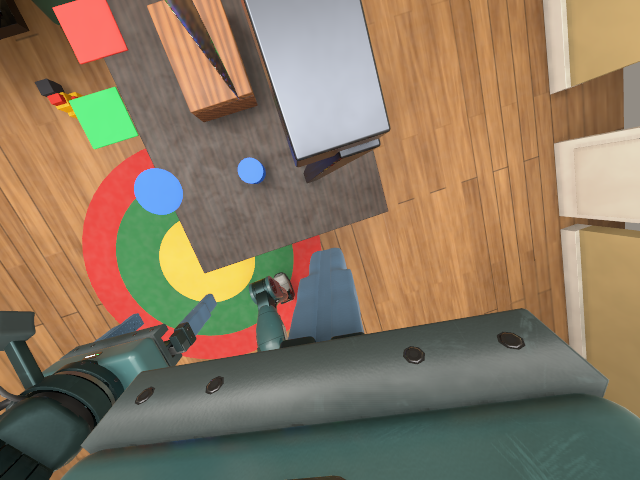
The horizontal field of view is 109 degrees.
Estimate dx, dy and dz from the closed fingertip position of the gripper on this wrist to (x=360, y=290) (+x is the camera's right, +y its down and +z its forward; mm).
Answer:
(271, 331, 1431)

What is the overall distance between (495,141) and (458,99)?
1.198ft

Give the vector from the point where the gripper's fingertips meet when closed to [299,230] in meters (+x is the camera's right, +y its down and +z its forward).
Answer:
(-0.063, -0.041, 0.496)

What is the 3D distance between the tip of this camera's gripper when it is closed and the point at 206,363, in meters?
0.096

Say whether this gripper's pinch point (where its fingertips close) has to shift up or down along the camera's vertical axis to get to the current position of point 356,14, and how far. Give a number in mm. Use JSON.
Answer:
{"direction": "up", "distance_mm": 135}

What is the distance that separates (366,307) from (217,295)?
0.993m

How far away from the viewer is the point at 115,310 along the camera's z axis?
4.696 ft

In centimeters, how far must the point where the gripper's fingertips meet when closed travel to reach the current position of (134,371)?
21.9

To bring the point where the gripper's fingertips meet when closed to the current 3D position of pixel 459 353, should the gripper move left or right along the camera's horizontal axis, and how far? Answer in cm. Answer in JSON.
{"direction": "right", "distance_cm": 2.5}

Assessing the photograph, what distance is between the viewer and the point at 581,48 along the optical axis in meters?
1.264

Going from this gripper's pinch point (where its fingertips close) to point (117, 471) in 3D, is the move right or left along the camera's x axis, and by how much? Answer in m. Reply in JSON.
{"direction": "left", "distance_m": 0.046}

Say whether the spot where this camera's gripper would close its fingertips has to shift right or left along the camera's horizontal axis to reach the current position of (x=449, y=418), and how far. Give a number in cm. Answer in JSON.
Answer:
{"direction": "right", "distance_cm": 1.7}

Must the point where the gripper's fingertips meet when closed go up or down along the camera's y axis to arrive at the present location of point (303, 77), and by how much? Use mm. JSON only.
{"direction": "up", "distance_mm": 104}

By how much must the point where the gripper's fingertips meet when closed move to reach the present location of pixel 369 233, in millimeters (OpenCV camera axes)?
(316, -57, 1355)

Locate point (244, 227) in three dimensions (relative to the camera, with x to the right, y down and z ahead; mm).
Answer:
(-206, -34, 631)

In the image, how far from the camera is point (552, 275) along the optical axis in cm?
172.1

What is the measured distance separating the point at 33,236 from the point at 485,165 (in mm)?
2732

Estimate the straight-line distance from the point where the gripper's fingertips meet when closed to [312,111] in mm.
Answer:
90

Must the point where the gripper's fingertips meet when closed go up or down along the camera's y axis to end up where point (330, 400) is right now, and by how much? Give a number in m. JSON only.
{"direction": "down", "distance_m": 0.019}

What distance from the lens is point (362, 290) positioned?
1584mm
